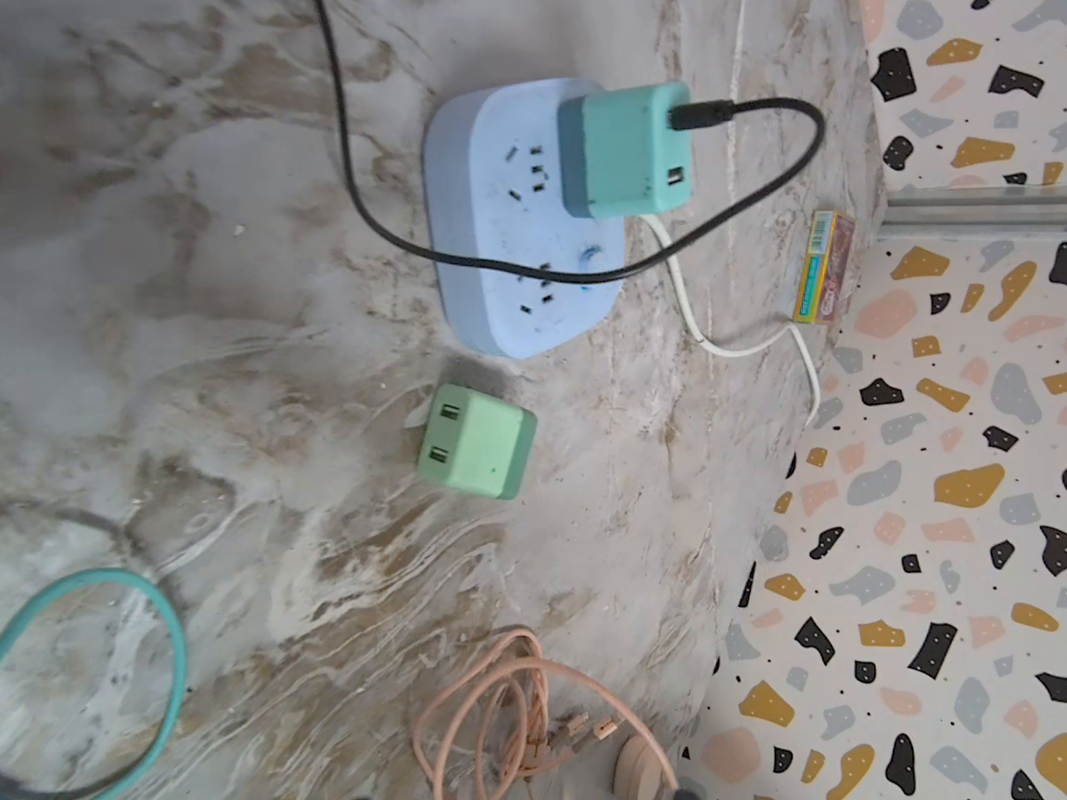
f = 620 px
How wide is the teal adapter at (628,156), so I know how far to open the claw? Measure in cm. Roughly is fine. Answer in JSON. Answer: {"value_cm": 5}
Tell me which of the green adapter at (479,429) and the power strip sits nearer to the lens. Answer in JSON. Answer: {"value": "power strip"}
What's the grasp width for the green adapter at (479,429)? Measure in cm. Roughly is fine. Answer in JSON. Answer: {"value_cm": 5}
